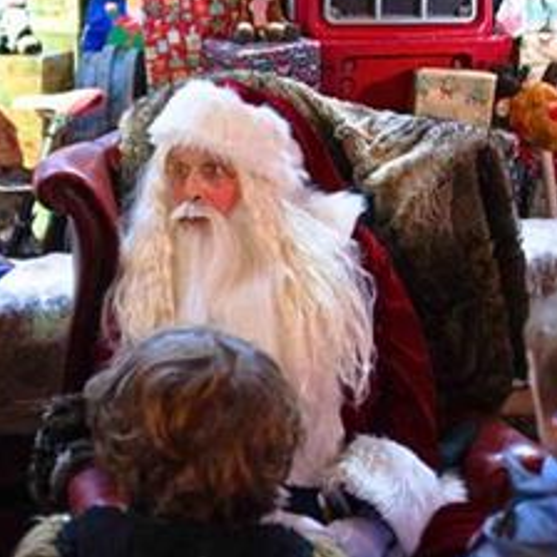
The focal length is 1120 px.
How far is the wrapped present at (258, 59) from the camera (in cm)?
344.5
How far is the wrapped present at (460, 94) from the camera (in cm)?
347.1
